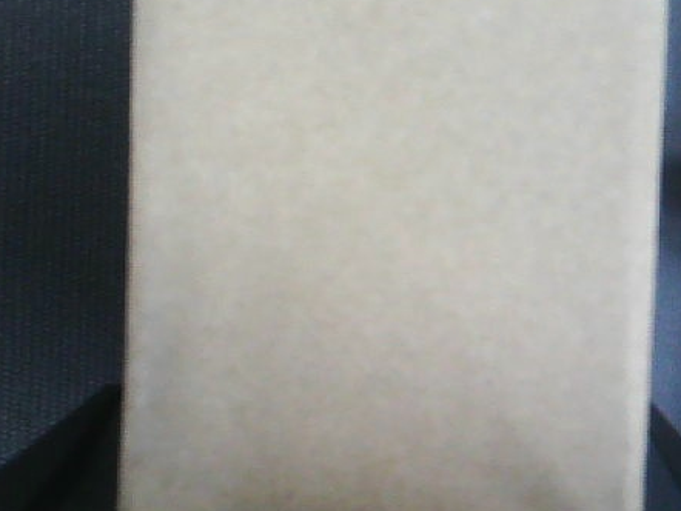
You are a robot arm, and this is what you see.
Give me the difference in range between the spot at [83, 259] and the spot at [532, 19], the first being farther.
Taking the spot at [532, 19] as the reference, the spot at [83, 259] is farther away by 158 millimetres.

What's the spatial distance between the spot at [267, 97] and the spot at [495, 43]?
The Euclidean distance from the spot at [267, 97] to the spot at [495, 43] measures 23 millimetres.

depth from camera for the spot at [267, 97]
The picture puts the spot at [267, 97] at a depth of 75 millimetres.

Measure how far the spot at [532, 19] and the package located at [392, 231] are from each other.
Going straight from the spot at [532, 19] to the package located at [392, 231] covers 25 millimetres.

